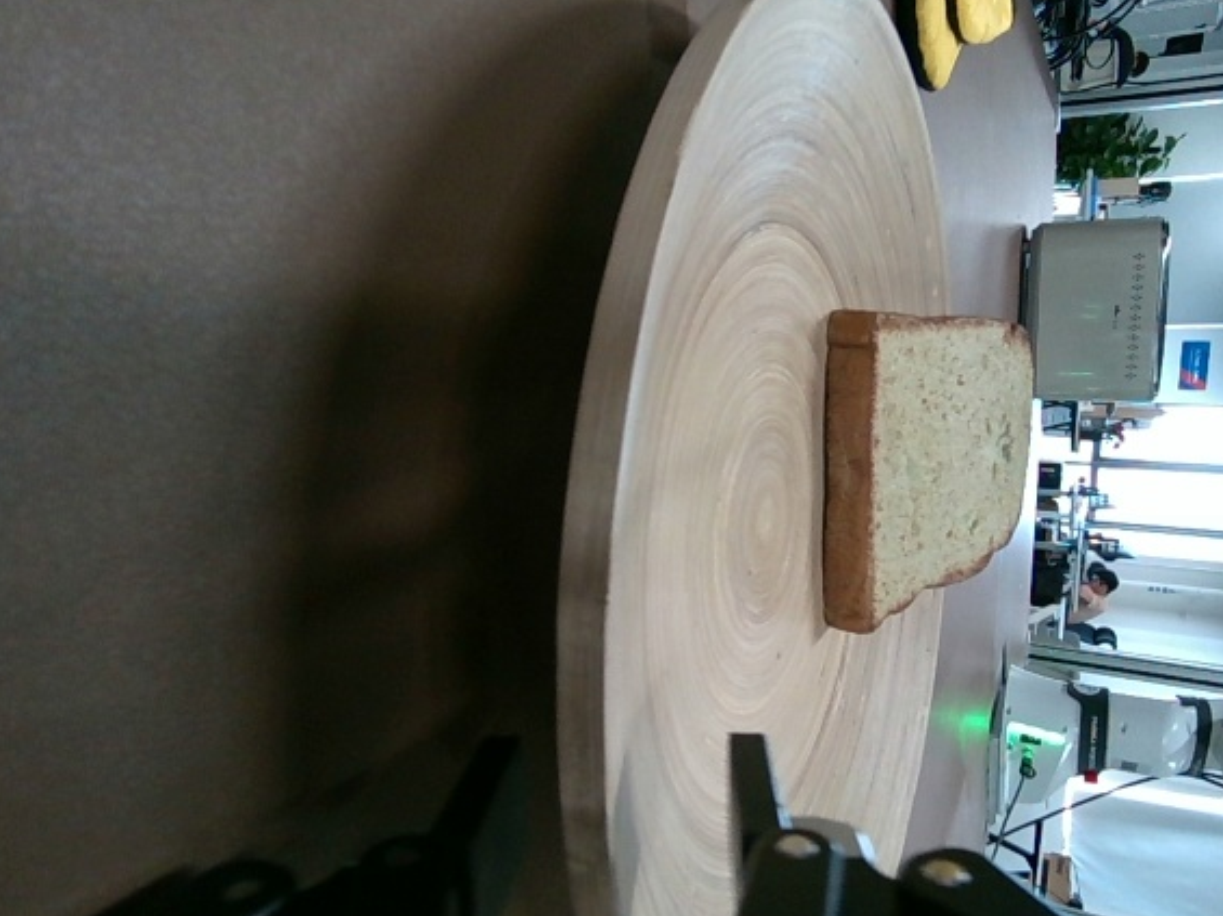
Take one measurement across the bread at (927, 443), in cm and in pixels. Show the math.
Real size ≈ 10.5 cm
Edge pixels: (923, 589), (931, 319)
Apparent size = √((931 − 923)² + (589 − 319)²) = 270 px
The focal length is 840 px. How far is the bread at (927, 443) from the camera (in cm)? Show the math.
Depth = focal length × real size / apparent size = 840 × 10.5 / 270 = 32.7 cm
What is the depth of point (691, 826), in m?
0.202
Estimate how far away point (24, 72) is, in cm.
8.8
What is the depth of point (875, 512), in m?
0.301
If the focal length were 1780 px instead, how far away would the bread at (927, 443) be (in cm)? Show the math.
Depth = focal length × real size / apparent size = 1780 × 10.5 / 270 = 69.2 cm
